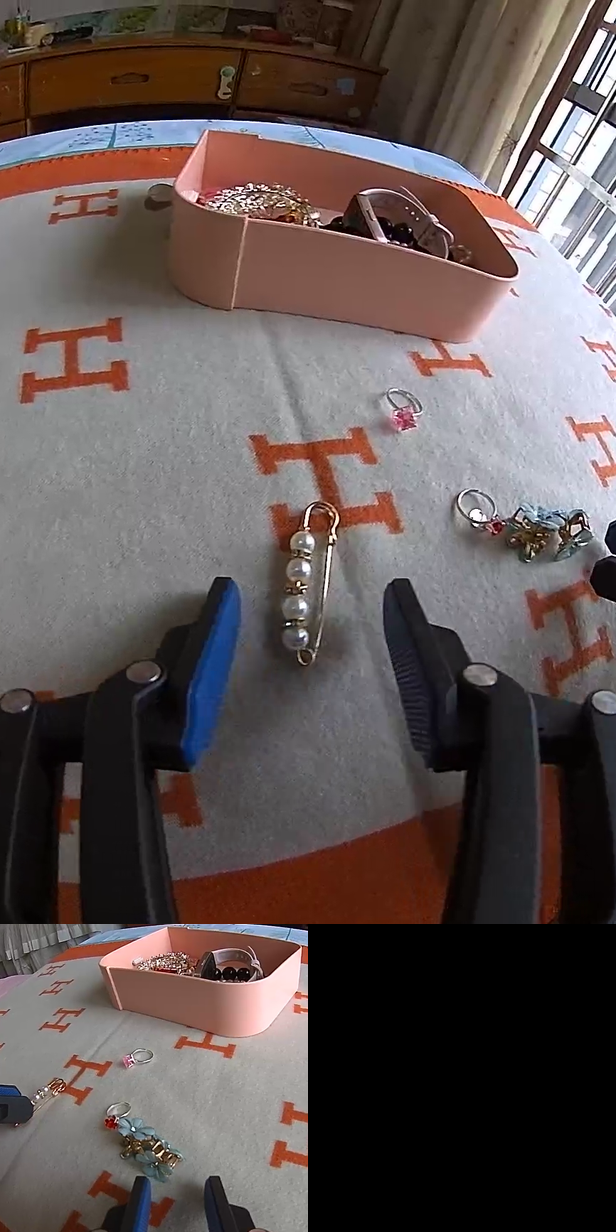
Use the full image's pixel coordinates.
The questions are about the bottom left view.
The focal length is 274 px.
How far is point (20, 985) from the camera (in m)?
0.41
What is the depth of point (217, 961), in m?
0.24
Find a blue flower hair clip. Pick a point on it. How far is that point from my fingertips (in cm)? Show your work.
Where the fingertips would meet: at (179, 1188), depth ≈ 12.9 cm
Blue flower hair clip: at (147, 1149), depth ≈ 14.1 cm
Ahead = object depth - fingertip depth = 14.1 - 12.9 = 1.2 cm
Right of the fingertips ≈ -1.7 cm
Down from the fingertips ≈ -1.7 cm
Distance = sqrt(ahead^2 + right^2 + down^2) = sqrt(1.2^2 + (-1.7)^2 + (-1.7)^2) = 2.7 cm
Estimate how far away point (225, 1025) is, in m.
0.19
